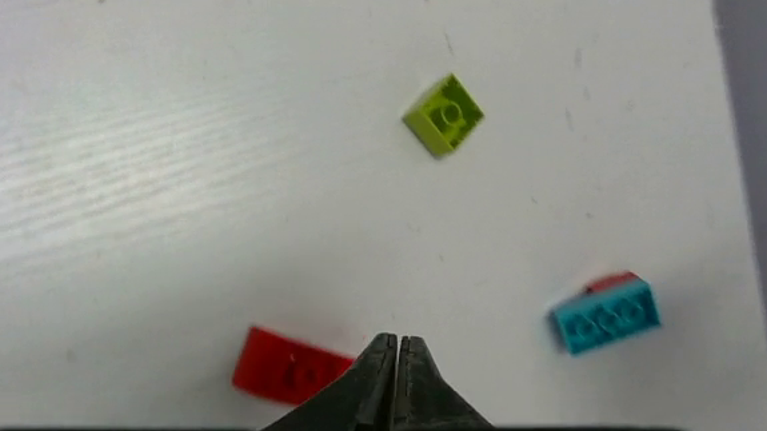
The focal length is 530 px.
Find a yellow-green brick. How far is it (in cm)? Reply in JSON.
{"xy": [443, 118], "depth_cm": 30.1}
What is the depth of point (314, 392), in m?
0.274
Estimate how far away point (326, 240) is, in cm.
29.3
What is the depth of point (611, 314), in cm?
35.9
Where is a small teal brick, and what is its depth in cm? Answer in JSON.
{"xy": [594, 320], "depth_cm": 36.0}
